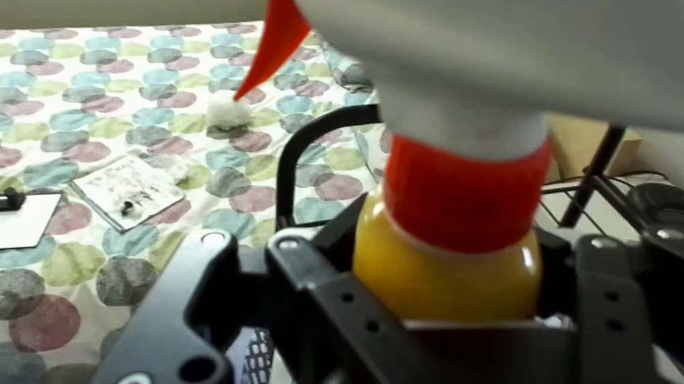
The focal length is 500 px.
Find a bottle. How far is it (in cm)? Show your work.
Location: (446, 251)
Endpoints: (357, 225), (533, 232)
Size in the image = √((533 − 357)² + (232 − 225)²) = 176 px
Physical size ≈ 3.9 cm
Distance = focal length × physical size ÷ size in the image = 500 × 3.9 ÷ 176 = 11.1 cm
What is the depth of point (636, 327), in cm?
8.2
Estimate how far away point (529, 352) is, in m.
0.089
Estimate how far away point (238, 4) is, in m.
2.847
